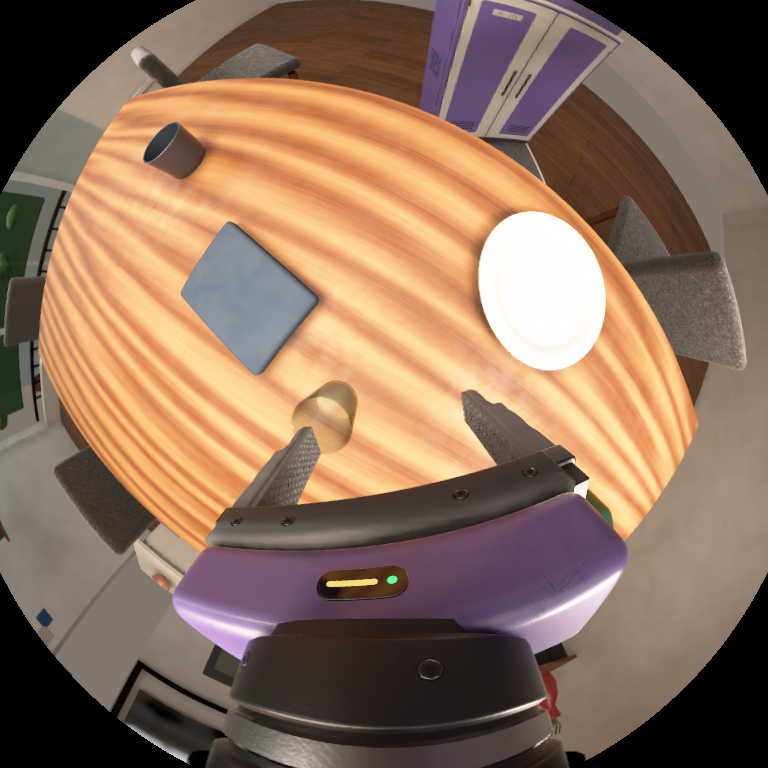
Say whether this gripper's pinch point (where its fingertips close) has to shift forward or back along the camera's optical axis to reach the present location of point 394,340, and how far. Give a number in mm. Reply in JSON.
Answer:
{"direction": "forward", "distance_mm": 155}

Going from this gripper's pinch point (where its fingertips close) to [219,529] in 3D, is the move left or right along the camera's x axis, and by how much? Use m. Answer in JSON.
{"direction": "left", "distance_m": 0.057}

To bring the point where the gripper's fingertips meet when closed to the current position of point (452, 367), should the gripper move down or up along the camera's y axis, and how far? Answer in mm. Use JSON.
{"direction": "up", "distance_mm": 52}

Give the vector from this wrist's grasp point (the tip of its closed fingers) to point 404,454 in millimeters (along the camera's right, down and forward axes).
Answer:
(28, 77, 194)

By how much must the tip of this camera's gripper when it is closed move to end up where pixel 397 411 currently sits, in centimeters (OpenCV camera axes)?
(1.6, 0.9, 17.8)

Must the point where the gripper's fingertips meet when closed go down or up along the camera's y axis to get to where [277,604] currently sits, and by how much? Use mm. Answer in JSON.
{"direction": "down", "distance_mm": 16}

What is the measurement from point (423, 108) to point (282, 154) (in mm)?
843

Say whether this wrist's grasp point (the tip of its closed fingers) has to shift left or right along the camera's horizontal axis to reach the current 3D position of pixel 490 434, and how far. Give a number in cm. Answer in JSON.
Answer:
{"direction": "right", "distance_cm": 5.1}

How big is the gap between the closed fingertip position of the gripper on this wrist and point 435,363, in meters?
0.184

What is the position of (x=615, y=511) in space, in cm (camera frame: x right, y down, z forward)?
(61.1, 33.7, 42.4)

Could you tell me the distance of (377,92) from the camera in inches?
30.29

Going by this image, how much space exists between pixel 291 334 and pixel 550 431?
1.417ft

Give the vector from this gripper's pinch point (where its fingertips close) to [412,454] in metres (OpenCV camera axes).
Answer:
(0.040, 0.077, 0.194)

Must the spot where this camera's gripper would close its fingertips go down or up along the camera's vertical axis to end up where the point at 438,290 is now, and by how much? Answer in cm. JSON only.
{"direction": "up", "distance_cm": 15.3}

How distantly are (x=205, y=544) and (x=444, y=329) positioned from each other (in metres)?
0.734

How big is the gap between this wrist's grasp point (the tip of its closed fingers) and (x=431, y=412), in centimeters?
18.9

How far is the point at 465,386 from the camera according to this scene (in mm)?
351

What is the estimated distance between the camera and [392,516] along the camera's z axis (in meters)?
0.061

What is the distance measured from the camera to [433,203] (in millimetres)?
292

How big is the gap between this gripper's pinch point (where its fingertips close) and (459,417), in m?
0.209
